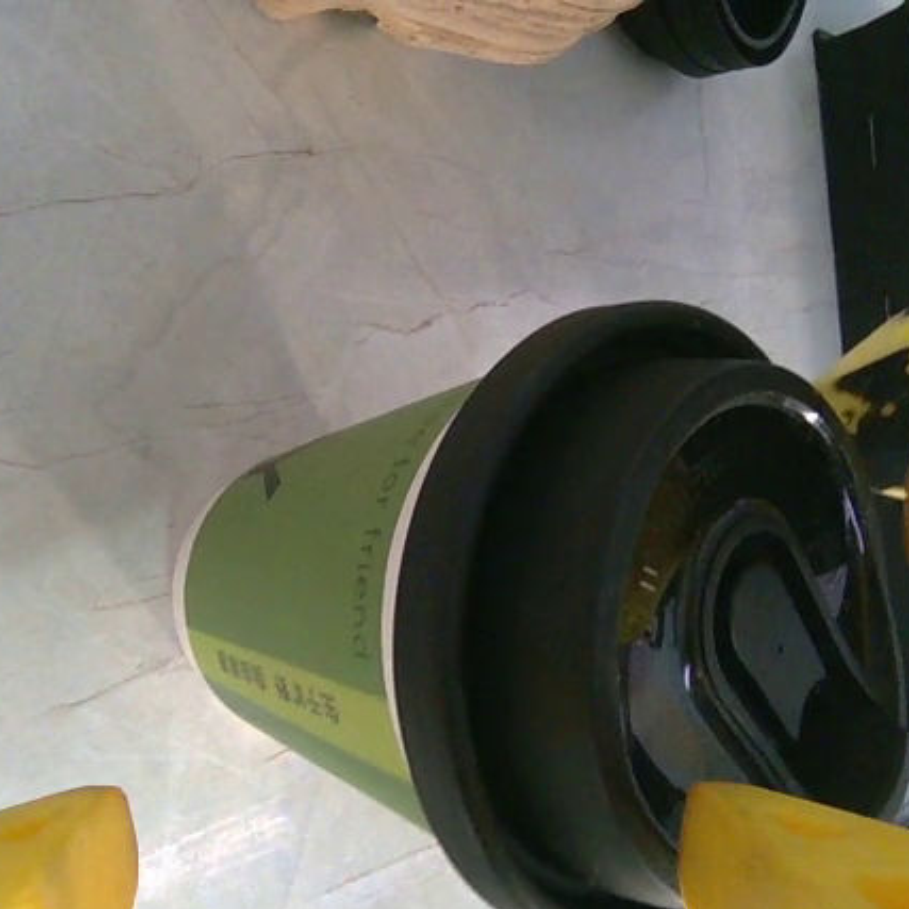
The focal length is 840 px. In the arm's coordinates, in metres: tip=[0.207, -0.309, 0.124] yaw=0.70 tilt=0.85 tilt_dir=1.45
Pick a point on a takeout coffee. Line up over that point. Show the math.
Takeout coffee: at (305, 637)
Spot straight below the gripper: (406, 830)
Offset right in the image ≈ 0.008 m (as if seen from straight overhead; perspective puts the point's pixel left of the landing spot)
Offset up in the image ≈ 0.020 m
Image right, in the arm's axes = (cos(yaw), sin(yaw)) = (cos(0.70), sin(0.70)) = (0.765, 0.644)
Image up, in the arm's axes = (-sin(yaw), cos(yaw)) = (-0.644, 0.765)
Move = offset right × image right + offset up × image up = 0.008 × (0.765, 0.644) + 0.020 × (-0.644, 0.765) = (-0.007, 0.020) m
New position = tip + move = (0.207, -0.309) + (-0.007, 0.020) = (0.200, -0.289) m
Length of the move = √((-0.007)² + 0.020²) = 0.021 m
Lined up to begin with (within 0.02 m)? 0.021 ≥ 0.02, so no
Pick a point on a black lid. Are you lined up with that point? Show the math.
Black lid: at (729, 637)
Spot straight below the gripper: (406, 830)
Offset right in the image ≈ 0.041 m
Offset up in the image ≈ 0.019 m
Image right, in the arm's axes = (cos(yaw), sin(yaw)) = (cos(0.70), sin(0.70)) = (0.765, 0.644)
Image up, in the arm's axes = (-sin(yaw), cos(yaw)) = (-0.644, 0.765)
Move = offset right × image right + offset up × image up = 0.041 × (0.765, 0.644) + 0.019 × (-0.644, 0.765) = (0.019, 0.041) m
New position = tip + move = (0.207, -0.309) + (0.019, 0.041) = (0.226, -0.268) m
Length of the move = √(0.019² + 0.041²) = 0.045 m
Lined up (within 0.02 m)? 0.045 ≥ 0.02, so no
